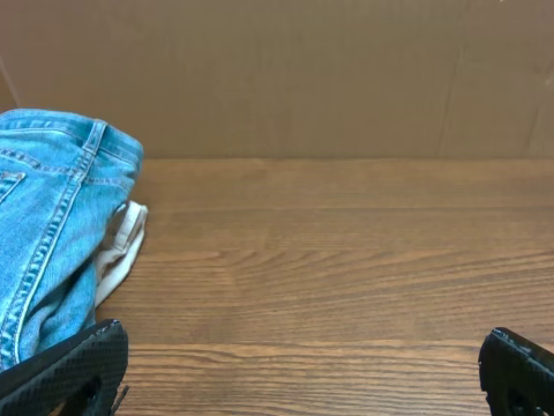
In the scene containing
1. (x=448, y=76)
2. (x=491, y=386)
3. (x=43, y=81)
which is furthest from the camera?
(x=43, y=81)

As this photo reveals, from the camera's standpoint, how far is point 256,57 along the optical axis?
0.543 m

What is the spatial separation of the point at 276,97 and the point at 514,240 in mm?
377

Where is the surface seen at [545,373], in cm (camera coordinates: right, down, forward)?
(5.1, 3.2, 6.7)

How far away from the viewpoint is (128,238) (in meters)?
0.394

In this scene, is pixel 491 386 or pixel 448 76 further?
pixel 448 76

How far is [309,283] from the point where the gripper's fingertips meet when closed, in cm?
26.6

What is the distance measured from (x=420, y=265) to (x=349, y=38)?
0.334 m

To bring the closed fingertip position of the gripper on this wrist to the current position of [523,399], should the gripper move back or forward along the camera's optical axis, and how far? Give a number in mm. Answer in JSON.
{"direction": "back", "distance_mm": 19}

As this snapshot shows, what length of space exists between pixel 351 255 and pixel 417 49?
329 mm

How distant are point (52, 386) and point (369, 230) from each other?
38.7cm

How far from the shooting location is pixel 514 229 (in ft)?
1.368

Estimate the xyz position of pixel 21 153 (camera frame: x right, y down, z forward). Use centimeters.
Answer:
(-23.3, -5.0, 36.1)

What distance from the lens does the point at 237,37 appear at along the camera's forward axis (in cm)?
53.1

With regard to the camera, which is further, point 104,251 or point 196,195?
point 196,195

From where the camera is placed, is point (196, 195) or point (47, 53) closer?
point (196, 195)

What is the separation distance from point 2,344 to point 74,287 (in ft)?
0.220

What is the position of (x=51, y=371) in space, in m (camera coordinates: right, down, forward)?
(-0.041, 0.030, 0.072)

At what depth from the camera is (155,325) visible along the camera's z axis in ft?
1.056

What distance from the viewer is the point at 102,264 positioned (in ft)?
1.142

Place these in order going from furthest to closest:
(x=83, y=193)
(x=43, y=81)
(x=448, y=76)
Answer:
(x=43, y=81), (x=448, y=76), (x=83, y=193)

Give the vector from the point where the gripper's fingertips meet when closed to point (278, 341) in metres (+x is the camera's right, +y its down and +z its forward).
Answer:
(-0.005, 0.072, 0.205)

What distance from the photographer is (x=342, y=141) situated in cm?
60.0

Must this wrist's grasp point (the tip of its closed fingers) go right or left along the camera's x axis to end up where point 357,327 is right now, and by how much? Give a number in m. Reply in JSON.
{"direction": "right", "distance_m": 0.060}

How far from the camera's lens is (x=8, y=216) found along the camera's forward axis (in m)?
0.293

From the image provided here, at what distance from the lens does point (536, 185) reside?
0.507 meters

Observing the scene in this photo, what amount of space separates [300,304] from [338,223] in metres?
0.141
